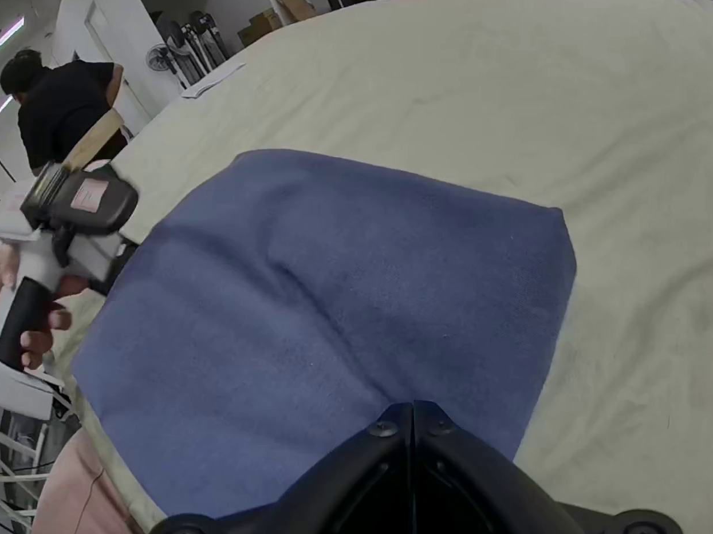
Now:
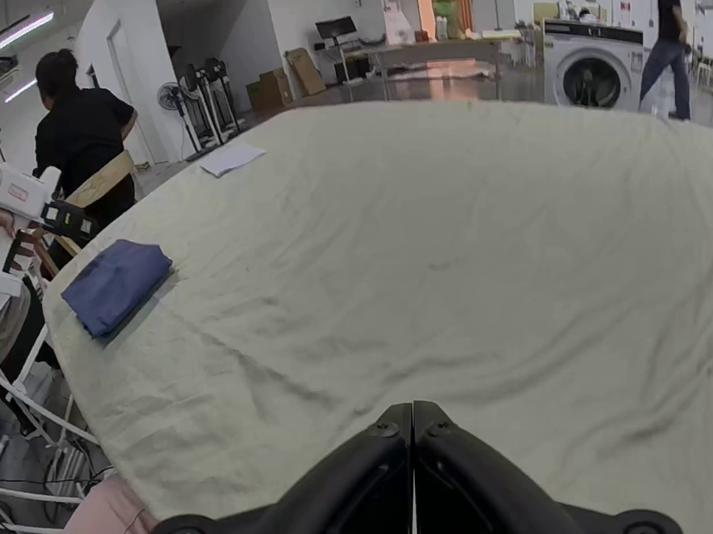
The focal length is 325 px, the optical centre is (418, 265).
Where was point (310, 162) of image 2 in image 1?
[290, 57]
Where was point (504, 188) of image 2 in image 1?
[510, 33]
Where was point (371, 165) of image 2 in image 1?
[355, 42]
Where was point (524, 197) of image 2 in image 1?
[534, 37]
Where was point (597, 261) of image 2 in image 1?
[637, 86]
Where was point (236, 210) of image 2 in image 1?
[210, 116]
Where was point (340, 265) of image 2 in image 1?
[310, 126]
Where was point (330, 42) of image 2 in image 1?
out of view
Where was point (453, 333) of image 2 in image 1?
[452, 164]
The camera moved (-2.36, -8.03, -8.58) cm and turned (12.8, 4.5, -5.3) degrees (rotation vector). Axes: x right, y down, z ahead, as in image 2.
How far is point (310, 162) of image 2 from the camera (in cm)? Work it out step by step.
In image 1: (290, 57)
Lens distortion: too large to triangulate
Depth ≈ 66.8 cm
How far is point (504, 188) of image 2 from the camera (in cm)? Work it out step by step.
In image 1: (510, 33)
Lens distortion: too large to triangulate
Depth ≈ 47.8 cm
